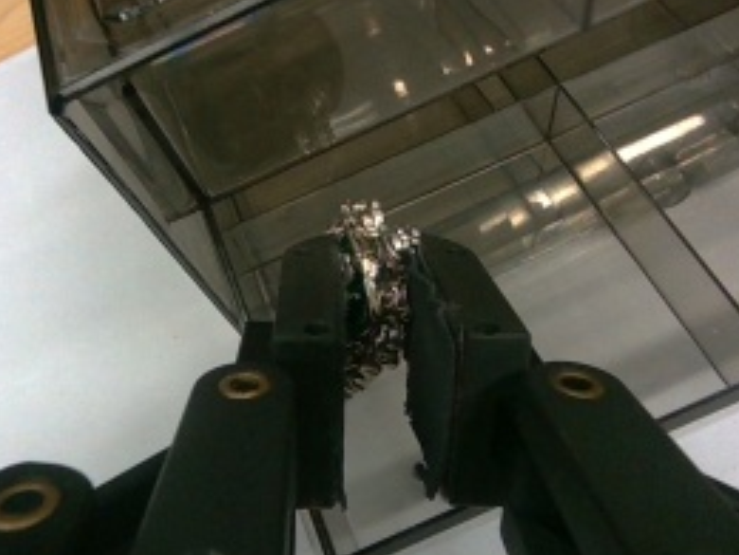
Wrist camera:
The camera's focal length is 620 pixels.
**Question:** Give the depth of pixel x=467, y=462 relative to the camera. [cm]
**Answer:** 8.1 centimeters.

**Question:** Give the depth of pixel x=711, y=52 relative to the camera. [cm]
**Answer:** 13.7 centimeters.

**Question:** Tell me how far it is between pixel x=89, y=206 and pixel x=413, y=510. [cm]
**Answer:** 14.6 centimeters.

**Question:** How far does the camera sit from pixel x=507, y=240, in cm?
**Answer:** 16.8 centimeters.

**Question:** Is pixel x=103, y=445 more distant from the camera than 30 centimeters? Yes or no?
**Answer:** No.

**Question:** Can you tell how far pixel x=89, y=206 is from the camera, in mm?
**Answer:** 206 millimeters.

